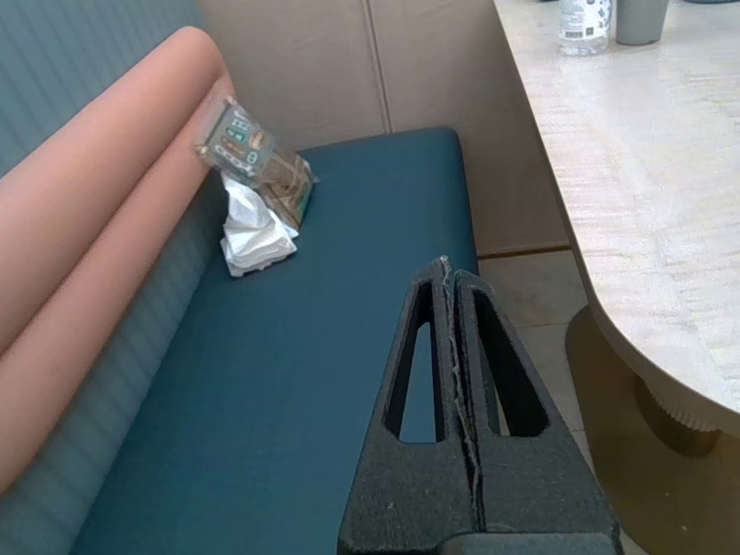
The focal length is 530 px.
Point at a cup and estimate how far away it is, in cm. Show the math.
Position in the image: (645, 34)
Endpoints: (616, 22), (664, 22)
Span in pixels = 664 - 616 = 48 px
Physical span ≈ 6.6 cm
Depth = focal length * physical span / span in pixels = 530 * 6.6 / 48 = 72.9 cm
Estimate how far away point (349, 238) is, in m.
1.124
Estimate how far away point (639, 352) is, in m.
0.343
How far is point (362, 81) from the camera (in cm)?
148.3
